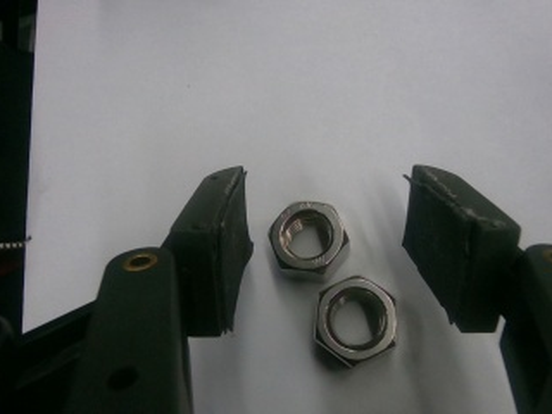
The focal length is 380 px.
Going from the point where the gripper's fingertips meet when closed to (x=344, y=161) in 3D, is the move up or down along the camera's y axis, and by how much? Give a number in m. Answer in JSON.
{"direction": "up", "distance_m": 0.022}

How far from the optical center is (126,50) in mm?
173

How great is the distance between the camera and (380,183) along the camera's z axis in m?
0.121

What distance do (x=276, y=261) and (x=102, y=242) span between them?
2.44 inches

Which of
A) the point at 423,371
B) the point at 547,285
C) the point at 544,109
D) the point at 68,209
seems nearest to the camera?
the point at 547,285

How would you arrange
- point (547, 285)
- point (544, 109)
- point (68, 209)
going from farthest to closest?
point (68, 209)
point (544, 109)
point (547, 285)

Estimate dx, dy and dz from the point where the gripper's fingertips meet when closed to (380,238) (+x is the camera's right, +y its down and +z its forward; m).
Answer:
(0.016, 0.003, 0.002)

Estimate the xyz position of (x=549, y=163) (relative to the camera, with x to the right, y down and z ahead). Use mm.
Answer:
(86, -14, 112)

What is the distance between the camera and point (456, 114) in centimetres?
12.6

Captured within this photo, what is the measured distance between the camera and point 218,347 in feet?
0.360

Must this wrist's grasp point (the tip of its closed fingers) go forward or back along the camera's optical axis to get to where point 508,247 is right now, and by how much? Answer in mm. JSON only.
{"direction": "back", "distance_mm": 46}

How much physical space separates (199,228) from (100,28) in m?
0.157

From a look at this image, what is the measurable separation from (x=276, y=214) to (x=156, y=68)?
0.298 feet

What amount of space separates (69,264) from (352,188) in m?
0.099

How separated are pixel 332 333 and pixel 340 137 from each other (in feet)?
0.224

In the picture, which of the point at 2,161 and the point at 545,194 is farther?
the point at 2,161

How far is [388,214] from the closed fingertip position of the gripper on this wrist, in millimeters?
20

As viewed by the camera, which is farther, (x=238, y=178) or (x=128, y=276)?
(x=238, y=178)

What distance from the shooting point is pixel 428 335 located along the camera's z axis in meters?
0.099

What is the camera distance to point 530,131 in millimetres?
117

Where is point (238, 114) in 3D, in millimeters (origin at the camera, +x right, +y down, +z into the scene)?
(-14, -35, 145)

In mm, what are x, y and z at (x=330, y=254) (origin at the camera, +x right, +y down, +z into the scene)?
(15, 13, 102)

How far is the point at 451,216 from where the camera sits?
7.4 cm

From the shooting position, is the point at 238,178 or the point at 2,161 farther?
the point at 2,161

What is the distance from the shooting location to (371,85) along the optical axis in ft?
0.452

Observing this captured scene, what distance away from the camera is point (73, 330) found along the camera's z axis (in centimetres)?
6.8

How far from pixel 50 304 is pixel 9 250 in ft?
0.100
